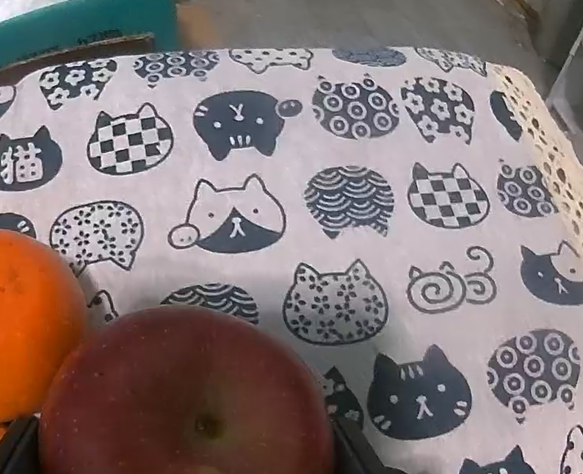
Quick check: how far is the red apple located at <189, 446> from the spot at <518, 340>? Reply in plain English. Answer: The distance is about 14.3 cm.
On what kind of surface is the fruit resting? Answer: The fruit is resting on a light-coloured cloth printed with dark cat designs.
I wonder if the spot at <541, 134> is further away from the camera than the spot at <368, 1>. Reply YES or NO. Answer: NO
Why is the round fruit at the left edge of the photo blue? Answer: It is orange, not blue.
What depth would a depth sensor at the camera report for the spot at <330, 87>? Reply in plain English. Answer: 21.1 cm or so.
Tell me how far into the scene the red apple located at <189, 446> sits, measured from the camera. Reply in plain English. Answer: Roughly 8.2 cm.
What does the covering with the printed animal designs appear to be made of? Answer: It appears to be made of woven fabric.
